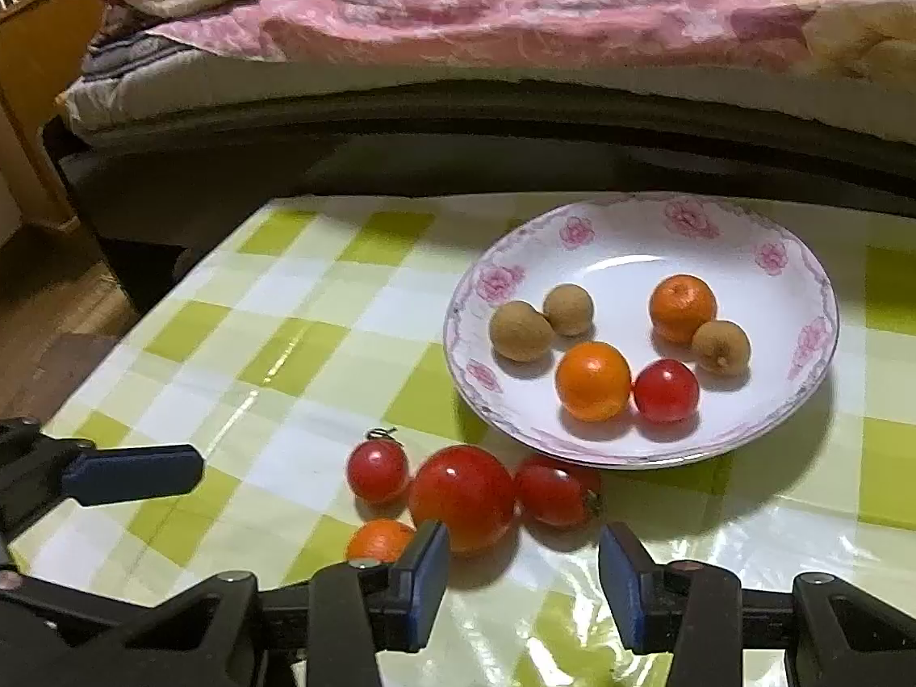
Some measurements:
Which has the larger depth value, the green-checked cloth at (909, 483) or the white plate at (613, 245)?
The white plate.
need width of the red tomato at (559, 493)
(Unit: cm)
Approximately 3.3cm.
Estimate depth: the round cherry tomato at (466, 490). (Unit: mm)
Approximately 215mm.
